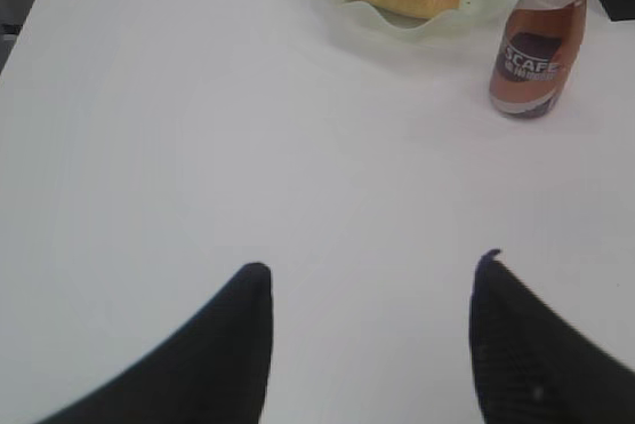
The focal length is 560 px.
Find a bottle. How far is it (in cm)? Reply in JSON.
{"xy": [545, 26], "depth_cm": 38.8}
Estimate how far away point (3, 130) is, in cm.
44.5
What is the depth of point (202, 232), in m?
0.39
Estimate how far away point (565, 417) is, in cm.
7.0
